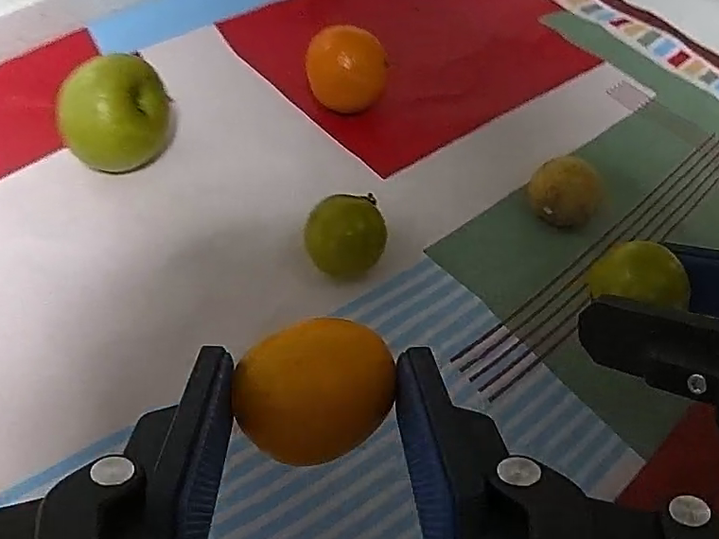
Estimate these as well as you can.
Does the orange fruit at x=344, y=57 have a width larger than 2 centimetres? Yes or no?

Yes.

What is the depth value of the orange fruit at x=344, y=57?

Approximately 24.9 centimetres.

